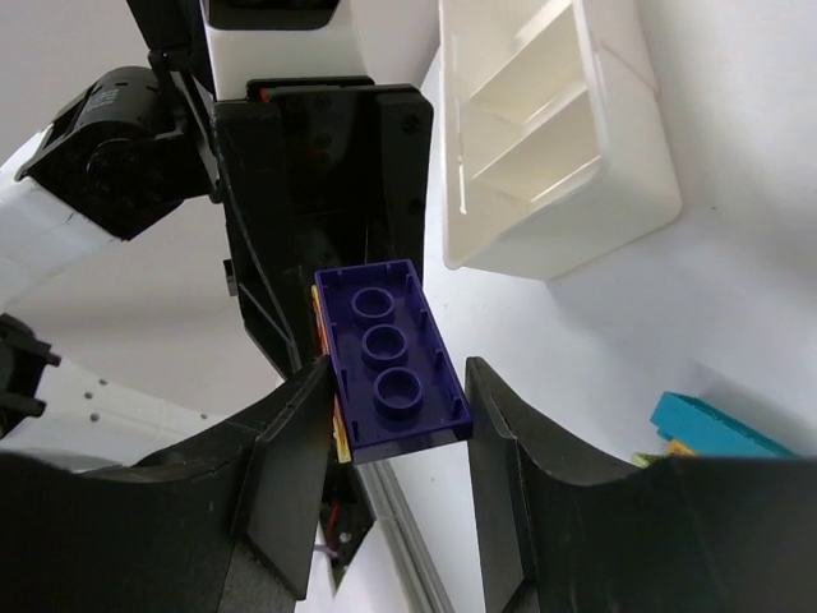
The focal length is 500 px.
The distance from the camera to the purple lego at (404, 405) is 12.5 cm.
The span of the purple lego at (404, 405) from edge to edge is 3.1 cm.
